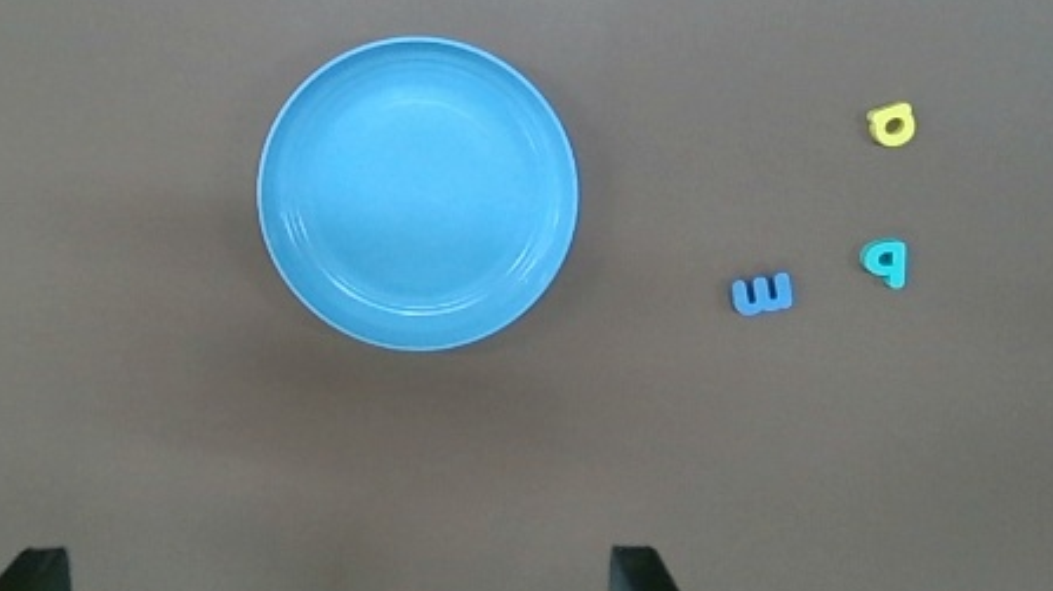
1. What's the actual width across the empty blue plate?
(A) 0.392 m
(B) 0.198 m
B
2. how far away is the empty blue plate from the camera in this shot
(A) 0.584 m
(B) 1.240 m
A
